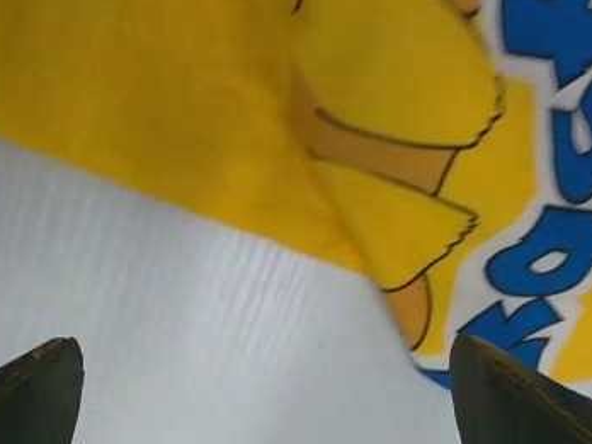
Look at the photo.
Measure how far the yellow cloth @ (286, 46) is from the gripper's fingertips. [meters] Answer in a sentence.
Right now, the yellow cloth @ (286, 46) is 0.090 m from the gripper tips.
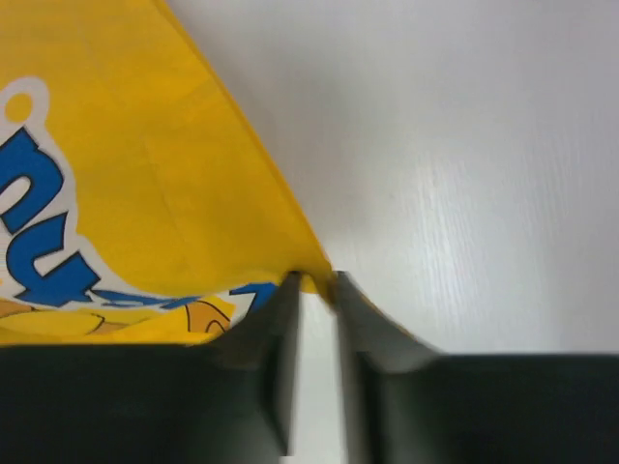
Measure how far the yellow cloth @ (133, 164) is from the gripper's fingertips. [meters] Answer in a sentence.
Right now, the yellow cloth is 0.134 m from the gripper tips.
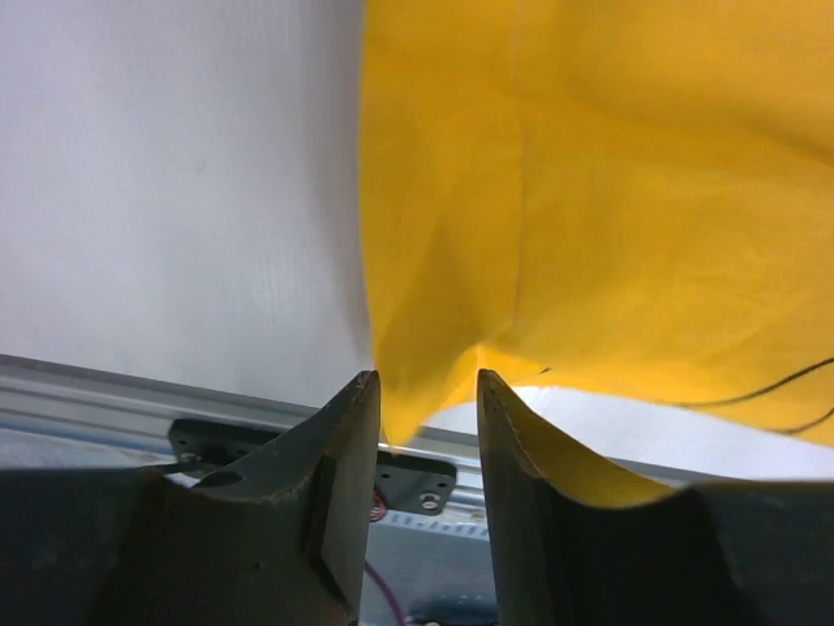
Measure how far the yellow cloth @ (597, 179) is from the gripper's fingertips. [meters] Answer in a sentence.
Right now, the yellow cloth is 0.087 m from the gripper tips.
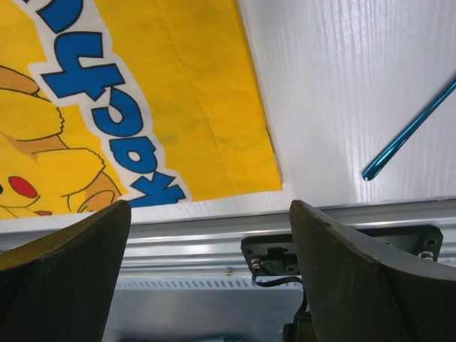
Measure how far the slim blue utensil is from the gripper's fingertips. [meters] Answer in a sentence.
Right now, the slim blue utensil is 0.168 m from the gripper tips.
